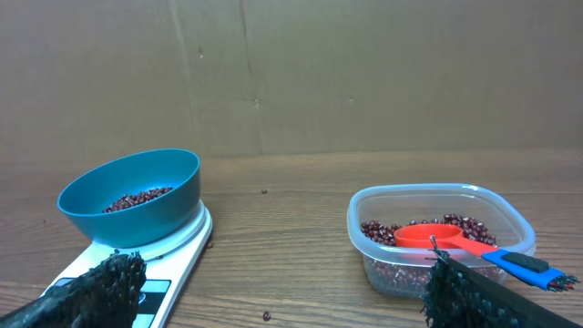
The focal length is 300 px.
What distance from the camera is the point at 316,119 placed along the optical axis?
0.60 meters

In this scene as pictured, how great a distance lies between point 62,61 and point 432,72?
76.4 cm

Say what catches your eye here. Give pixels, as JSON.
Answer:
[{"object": "clear tub", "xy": [428, 189]}]

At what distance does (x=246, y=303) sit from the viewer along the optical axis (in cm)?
30.5

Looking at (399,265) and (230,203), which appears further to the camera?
(230,203)

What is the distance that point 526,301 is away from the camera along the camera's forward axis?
0.215ft

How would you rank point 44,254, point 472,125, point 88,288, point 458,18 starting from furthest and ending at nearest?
point 472,125
point 458,18
point 44,254
point 88,288

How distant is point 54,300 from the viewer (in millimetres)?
62

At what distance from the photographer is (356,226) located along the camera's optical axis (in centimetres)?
28.4

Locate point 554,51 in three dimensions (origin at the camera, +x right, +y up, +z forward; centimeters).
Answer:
(44.3, 18.6, 49.0)

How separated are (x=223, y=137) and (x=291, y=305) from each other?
0.43m

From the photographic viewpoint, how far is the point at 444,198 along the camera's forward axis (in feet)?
1.10

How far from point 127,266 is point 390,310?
0.27 metres

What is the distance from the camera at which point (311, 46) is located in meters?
0.55

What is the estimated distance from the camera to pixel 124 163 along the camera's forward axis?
435mm

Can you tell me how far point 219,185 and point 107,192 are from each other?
0.18 metres

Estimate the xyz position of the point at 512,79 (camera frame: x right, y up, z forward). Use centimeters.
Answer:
(39.4, 14.6, 51.6)

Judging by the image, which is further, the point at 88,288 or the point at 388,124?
the point at 388,124
